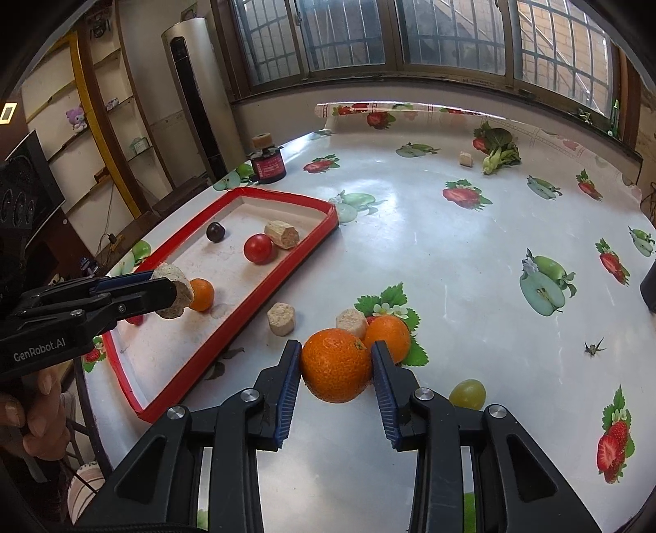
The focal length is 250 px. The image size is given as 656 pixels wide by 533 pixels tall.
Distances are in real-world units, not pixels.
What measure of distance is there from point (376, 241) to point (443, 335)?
0.129 meters

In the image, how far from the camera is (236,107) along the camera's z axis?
1617 mm

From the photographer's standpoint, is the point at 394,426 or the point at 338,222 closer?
the point at 394,426

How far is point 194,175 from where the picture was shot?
1.840 metres

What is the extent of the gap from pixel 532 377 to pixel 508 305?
0.073 meters

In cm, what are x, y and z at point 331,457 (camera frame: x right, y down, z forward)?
(-0.2, 11.8, 14.1)

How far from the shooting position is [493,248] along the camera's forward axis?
24.0 cm

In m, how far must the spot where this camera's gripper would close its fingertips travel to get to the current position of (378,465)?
0.089

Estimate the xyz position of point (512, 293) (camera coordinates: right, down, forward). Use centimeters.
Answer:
(17.1, 1.0, 19.9)

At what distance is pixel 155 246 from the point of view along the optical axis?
0.348 m

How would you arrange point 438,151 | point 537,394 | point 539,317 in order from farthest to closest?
point 438,151, point 539,317, point 537,394

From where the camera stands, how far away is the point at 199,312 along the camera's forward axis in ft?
0.791

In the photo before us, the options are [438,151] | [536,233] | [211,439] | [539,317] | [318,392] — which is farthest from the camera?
[438,151]

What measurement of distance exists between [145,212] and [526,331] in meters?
2.314

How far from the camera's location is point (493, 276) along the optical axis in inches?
8.51

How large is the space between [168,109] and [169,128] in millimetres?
184

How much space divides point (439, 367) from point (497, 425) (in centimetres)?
12.0

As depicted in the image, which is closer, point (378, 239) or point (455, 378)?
point (455, 378)

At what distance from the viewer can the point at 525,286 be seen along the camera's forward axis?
0.659ft

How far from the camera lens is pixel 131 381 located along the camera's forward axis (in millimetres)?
190

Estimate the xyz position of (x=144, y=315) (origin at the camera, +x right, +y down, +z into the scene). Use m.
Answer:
(-0.240, 0.041, 0.252)

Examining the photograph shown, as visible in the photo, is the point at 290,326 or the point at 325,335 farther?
the point at 290,326

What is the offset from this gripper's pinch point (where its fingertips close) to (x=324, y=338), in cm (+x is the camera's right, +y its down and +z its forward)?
(-0.6, -1.1, -1.8)

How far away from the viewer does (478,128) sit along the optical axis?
417 millimetres

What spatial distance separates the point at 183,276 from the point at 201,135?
6.408 ft

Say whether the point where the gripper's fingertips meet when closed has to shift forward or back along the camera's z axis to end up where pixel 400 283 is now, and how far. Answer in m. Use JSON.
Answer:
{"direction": "forward", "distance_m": 0.101}

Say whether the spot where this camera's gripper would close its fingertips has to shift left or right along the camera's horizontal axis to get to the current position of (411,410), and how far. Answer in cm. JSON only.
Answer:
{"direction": "right", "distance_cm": 2.5}
